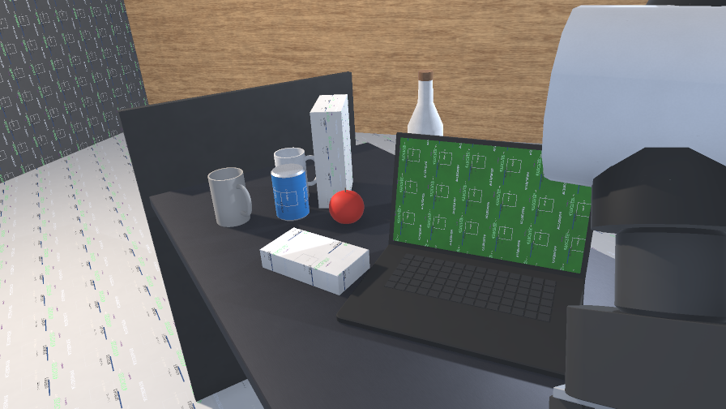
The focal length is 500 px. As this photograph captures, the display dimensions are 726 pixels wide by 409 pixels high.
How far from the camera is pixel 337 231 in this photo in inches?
41.05

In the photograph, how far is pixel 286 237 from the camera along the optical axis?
94.9 cm

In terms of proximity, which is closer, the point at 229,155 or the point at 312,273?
the point at 312,273

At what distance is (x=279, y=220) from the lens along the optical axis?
110.2 cm

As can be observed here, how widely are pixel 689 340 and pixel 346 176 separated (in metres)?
0.92

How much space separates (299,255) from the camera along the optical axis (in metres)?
0.89

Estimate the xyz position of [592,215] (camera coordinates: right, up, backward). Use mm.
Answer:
(127, -6, -275)

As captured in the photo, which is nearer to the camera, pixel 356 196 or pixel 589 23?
pixel 589 23

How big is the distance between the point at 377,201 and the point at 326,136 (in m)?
0.20

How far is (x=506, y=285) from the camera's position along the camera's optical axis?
0.82 meters

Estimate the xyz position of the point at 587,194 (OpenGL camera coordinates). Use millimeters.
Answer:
(364, 16, -804)

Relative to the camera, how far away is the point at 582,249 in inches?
32.33

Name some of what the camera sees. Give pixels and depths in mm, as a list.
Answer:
- can (290, 191): 1061 mm
- mug (230, 196): 1056 mm
- box (331, 146): 1078 mm

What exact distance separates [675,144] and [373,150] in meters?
1.26

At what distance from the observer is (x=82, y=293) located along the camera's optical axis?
2.28 m

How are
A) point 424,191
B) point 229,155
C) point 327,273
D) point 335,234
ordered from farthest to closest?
point 229,155 > point 335,234 > point 424,191 > point 327,273

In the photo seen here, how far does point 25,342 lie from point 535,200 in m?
2.08

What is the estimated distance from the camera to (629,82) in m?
0.24
